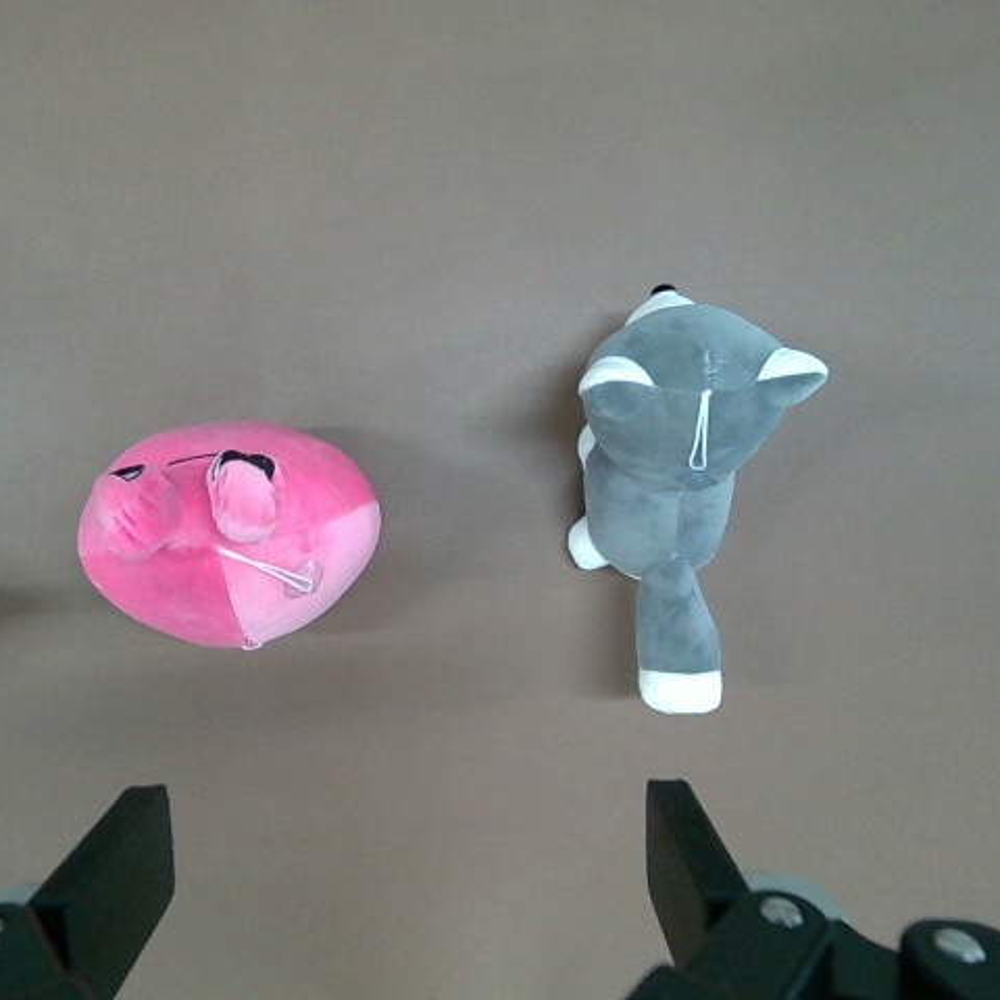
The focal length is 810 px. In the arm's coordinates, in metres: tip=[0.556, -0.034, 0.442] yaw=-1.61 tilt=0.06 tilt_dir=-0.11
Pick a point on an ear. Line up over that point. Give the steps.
Ear: pixel (788, 376)
Spot straight below the gripper: (441, 550)
Error right in the image: about 0.198 m
Error up in the image: about 0.112 m
Image right, in the arm's axes = (cos(yaw), sin(yaw)) = (cos(-1.61), sin(-1.61)) = (-0.039, -0.999)
Image up, in the arm's axes = (-sin(yaw), cos(yaw)) = (0.999, -0.039)
Move = error right * image right + error up * image up = 0.198 * (-0.039, -0.999) + 0.112 * (0.999, -0.039) = (0.104, -0.202) m
Target = tip + move = (0.556, -0.034) + (0.104, -0.202) = (0.660, -0.236) m
Length of the move = sqrt(0.104^2 + (-0.202)^2) = 0.227 m
Lined up already (within 0.02 m)? 0.227 >= 0.02, so no
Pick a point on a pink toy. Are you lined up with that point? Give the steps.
Pink toy: pixel (223, 532)
Spot straight below the gripper: (441, 550)
Error right in the image: about -0.112 m
Error up in the image: about 0.032 m
Image right, in the arm's axes = (cos(yaw), sin(yaw)) = (cos(-1.61), sin(-1.61)) = (-0.039, -0.999)
Image up, in the arm's axes = (-sin(yaw), cos(yaw)) = (0.999, -0.039)
Move = error right * image right + error up * image up = -0.112 * (-0.039, -0.999) + 0.032 * (0.999, -0.039) = (0.036, 0.111) m
Target = tip + move = (0.556, -0.034) + (0.036, 0.111) = (0.592, 0.077) m
Length of the move = sqrt(0.036^2 + 0.111^2) = 0.117 m
Lined up (within 0.02 m)? 0.117 >= 0.02, so no
